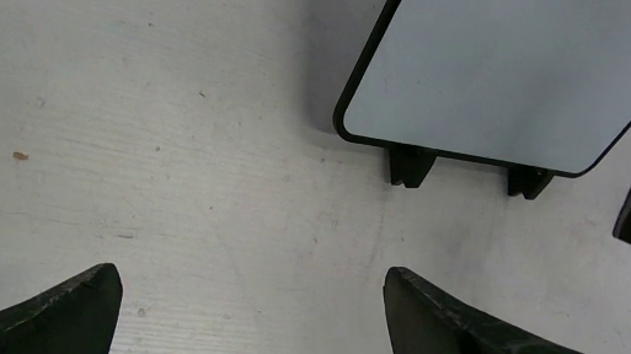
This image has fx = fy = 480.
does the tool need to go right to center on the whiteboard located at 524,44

yes

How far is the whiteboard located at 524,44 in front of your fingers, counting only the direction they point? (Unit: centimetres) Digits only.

20.4

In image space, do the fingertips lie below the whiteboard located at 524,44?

yes

